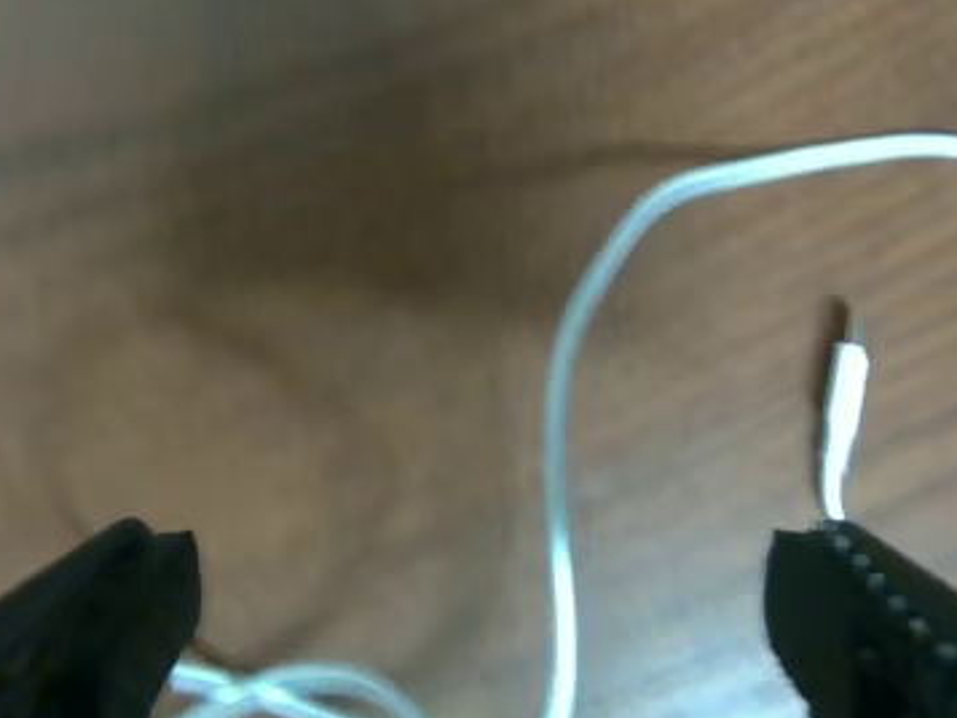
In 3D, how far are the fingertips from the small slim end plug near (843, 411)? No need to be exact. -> 12 cm
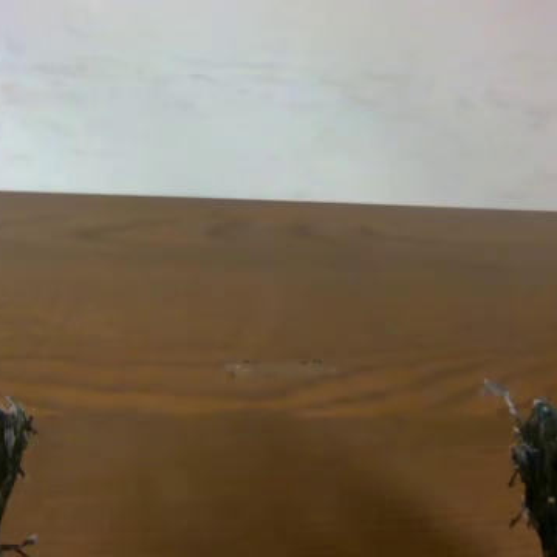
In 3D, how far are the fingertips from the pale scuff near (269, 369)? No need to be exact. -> 26 cm
